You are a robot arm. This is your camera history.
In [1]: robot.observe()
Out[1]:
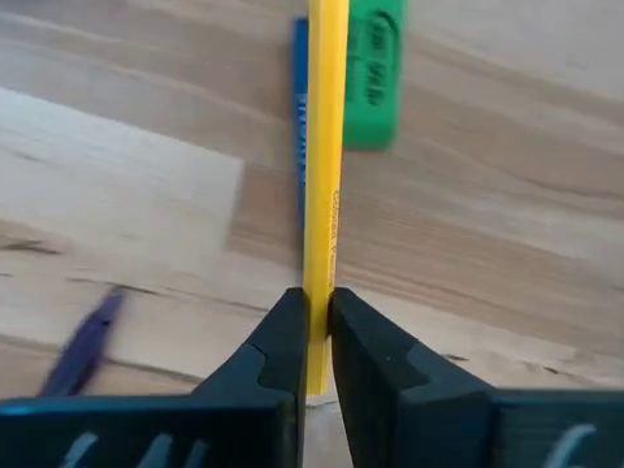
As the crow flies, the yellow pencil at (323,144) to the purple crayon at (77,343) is 5 inches.
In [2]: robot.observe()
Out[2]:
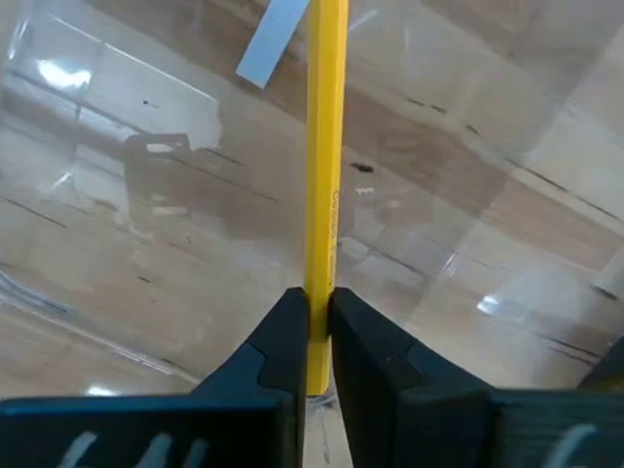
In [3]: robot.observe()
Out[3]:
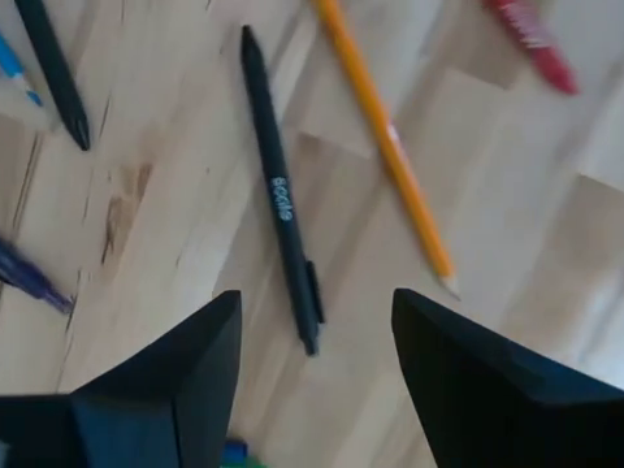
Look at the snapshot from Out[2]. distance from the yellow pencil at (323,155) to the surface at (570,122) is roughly 4 inches
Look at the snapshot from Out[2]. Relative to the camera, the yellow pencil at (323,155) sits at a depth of 4 inches.
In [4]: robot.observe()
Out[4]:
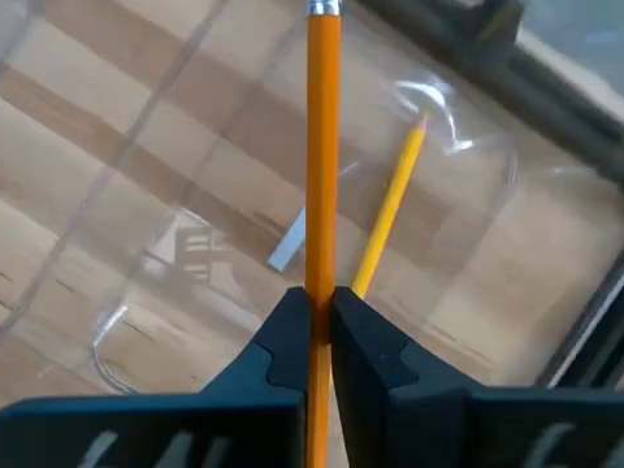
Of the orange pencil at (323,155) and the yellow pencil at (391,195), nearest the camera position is the orange pencil.
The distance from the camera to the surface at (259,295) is 9 inches.
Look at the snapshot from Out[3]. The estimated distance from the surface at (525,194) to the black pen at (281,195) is 4 inches.
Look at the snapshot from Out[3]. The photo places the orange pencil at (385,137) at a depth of 7 inches.
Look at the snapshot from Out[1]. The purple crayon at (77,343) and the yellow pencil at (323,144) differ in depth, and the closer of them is the yellow pencil.
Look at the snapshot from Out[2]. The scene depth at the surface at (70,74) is 5 inches.
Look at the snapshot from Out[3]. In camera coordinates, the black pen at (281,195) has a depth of 7 inches.
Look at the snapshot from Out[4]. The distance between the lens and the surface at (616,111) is 9 inches.
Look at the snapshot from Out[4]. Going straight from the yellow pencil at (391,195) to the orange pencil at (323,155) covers 6 inches.
